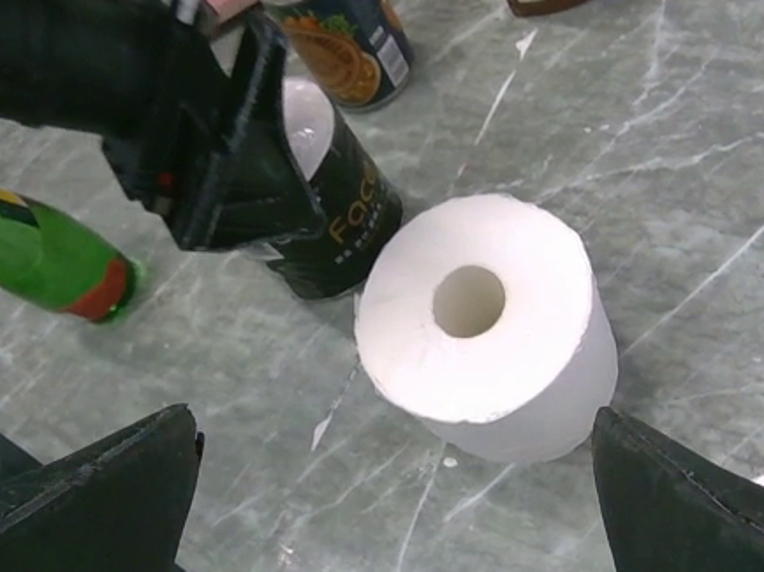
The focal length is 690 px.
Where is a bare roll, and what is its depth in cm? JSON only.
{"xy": [537, 370], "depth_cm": 28.9}
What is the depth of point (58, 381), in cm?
52.7
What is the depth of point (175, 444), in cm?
13.5
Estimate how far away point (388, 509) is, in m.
0.40
